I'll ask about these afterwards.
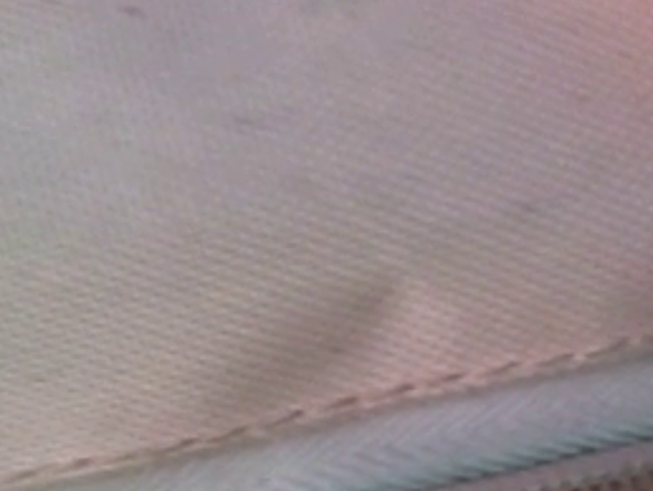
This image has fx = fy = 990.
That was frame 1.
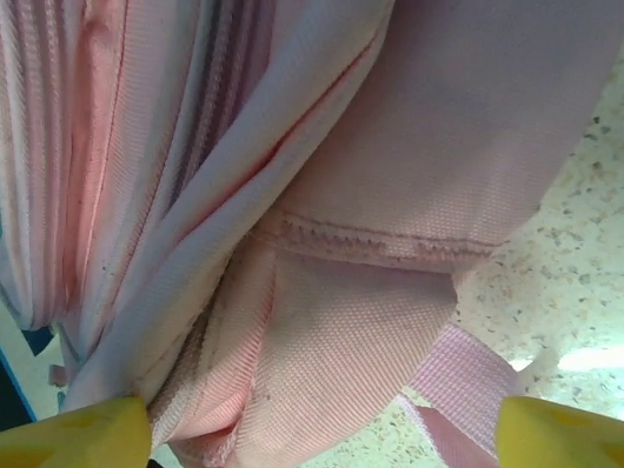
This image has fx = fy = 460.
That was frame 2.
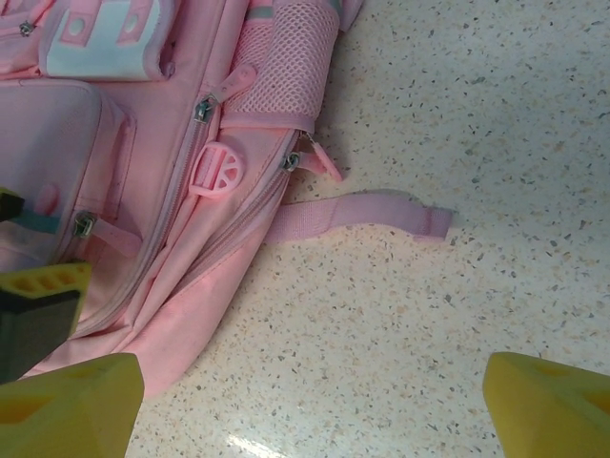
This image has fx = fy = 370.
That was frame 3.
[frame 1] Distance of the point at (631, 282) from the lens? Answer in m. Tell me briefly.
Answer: The depth is 0.073 m.
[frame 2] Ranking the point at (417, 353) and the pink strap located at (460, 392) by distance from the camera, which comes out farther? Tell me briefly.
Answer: The pink strap located at (460, 392) is further.
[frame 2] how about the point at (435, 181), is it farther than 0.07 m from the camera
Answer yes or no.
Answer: yes
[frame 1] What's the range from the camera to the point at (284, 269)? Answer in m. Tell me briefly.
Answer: Roughly 0.076 m.
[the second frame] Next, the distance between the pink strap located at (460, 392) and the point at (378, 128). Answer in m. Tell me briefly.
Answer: Somewhere around 0.088 m.
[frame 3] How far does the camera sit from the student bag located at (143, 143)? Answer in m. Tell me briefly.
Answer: Roughly 0.239 m.
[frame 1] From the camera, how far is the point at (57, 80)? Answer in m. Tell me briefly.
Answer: The depth is 0.085 m.
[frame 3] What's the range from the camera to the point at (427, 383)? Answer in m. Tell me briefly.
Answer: Roughly 0.201 m from the viewpoint.
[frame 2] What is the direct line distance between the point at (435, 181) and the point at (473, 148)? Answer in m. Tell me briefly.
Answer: roughly 0.013 m
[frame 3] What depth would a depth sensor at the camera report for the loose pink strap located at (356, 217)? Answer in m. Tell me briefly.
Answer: It's 0.236 m away.
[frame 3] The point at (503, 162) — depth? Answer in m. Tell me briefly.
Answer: Approximately 0.205 m.
